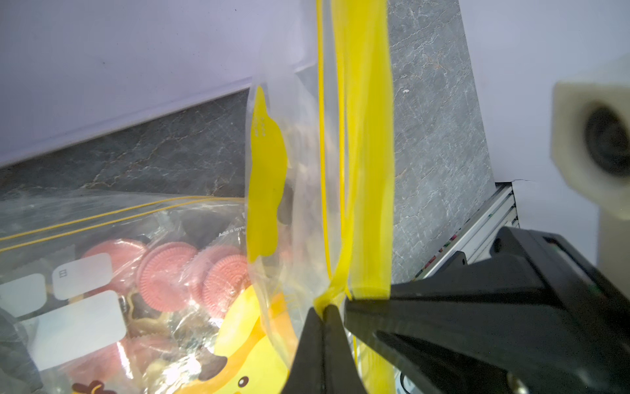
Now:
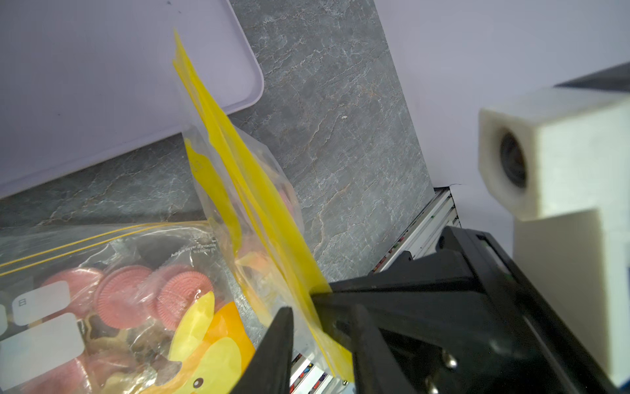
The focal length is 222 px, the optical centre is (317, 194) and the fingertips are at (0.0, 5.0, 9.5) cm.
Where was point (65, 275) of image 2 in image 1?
[108, 246]
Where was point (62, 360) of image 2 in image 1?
[103, 343]
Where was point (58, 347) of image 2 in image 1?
[99, 328]
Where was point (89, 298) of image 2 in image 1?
[131, 274]
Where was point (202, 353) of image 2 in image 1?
[249, 349]
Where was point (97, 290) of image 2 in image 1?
[140, 266]
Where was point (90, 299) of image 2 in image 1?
[132, 276]
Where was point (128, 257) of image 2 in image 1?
[172, 232]
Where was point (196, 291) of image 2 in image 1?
[244, 278]
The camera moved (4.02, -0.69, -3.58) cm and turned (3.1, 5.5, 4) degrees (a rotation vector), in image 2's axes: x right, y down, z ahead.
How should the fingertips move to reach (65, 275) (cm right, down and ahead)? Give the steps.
In image 1: (108, 246)
Lens distortion: small
With the camera's turn undone = (108, 246) rotated by (-3.1, -5.5, -4) degrees = (65, 282)
Shift in y = 282 − 275 = 7 px, too small to triangulate
Depth ≈ 16.8 cm
Right of the camera ≈ -19.2 cm
Down from the camera ≈ 5.8 cm
From the fingertips = (right, down, depth) − fingertips = (-19.2, 5.8, 16.8) − (0.0, 5.0, 9.5) = (-19.2, 0.8, 7.3) cm
Between the fingers? no
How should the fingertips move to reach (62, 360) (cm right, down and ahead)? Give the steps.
In image 1: (103, 343)
Lens distortion: small, but non-square pixels can throw off triangulation
Depth ≈ 14.9 cm
Right of the camera ≈ -17.2 cm
Down from the camera ≈ 10.5 cm
From the fingertips = (right, down, depth) − fingertips = (-17.2, 10.5, 14.9) − (0.0, 5.0, 9.5) = (-17.2, 5.5, 5.4) cm
Between the fingers? no
